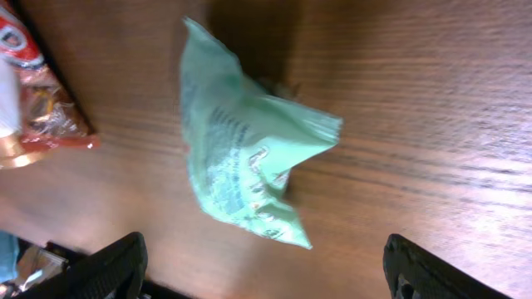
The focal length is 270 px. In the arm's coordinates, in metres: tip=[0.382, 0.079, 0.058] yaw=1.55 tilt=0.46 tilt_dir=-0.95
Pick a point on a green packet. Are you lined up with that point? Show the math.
Green packet: pixel (253, 133)
Where the gripper would land: (310, 140)
Gap right in the picture ~ -0.011 m
Gap up in the picture ~ 0.034 m
Picture right, in the arm's axes = (cos(yaw), sin(yaw)) = (cos(1.55), sin(1.55)) = (0.021, 1.000)
Picture up, in the arm's axes = (-sin(yaw), cos(yaw)) = (-1.000, 0.021)
Move = gap right * picture right + gap up * picture up = -0.011 * (0.021, 1.000) + 0.034 * (-1.000, 0.021) = (-0.034, -0.010) m
New position = tip + move = (0.382, 0.079) + (-0.034, -0.010) = (0.348, 0.069) m
Length of the move = sqrt((-0.034)**2 + (-0.010)**2) = 0.035 m
Lined up (within 0.02 m)? 0.035 >= 0.02, so no
